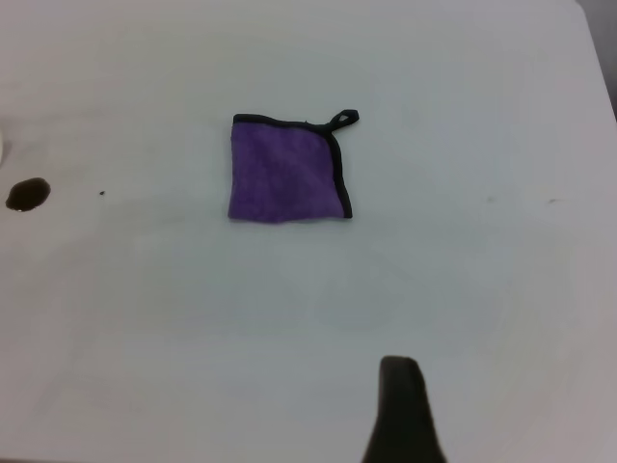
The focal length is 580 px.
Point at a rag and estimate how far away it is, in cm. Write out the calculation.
Pixel: (287, 168)
Endpoints: (232, 166), (341, 166)
Size in pixels = 341 - 232 = 109 px
Actual size ≈ 10.7 cm
Depth = focal length · actual size / size in pixels = 580 · 10.7 / 109 = 56.9 cm
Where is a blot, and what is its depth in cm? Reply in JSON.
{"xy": [27, 194], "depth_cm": 56.2}
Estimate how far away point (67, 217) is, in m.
0.55
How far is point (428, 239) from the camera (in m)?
0.54
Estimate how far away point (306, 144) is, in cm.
58.4
